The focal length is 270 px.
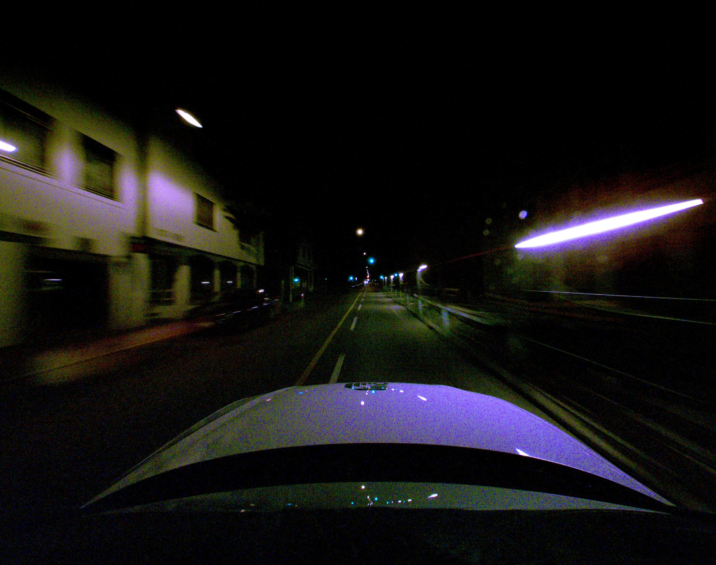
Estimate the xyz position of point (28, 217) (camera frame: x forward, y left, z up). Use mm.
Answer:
(6544, 8173, 1538)

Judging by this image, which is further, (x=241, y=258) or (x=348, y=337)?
(x=241, y=258)

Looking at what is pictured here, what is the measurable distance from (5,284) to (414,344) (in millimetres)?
9483

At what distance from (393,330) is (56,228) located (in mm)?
9554

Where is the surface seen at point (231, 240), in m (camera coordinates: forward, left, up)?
(15.23, 7.49, 2.28)

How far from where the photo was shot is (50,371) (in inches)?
197

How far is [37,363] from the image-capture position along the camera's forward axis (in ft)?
17.5

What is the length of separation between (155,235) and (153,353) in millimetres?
5549

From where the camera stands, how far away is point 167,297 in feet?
39.6

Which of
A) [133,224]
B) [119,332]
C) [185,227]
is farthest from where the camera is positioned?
[185,227]

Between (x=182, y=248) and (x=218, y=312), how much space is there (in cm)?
561

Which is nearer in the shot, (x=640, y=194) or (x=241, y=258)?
(x=640, y=194)

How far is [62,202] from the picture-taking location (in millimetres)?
7241

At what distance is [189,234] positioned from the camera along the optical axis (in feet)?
38.3

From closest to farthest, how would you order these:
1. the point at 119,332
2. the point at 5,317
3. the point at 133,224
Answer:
1. the point at 5,317
2. the point at 119,332
3. the point at 133,224

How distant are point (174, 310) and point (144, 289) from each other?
2236 mm

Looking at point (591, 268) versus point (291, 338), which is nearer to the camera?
point (291, 338)

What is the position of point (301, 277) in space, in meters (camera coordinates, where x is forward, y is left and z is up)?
(32.74, 7.56, 0.37)

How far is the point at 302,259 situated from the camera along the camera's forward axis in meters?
32.7

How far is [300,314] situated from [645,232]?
627 inches

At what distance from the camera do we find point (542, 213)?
17.8m

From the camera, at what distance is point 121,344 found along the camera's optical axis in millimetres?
7011

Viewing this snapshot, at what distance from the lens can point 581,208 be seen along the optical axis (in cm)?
1507
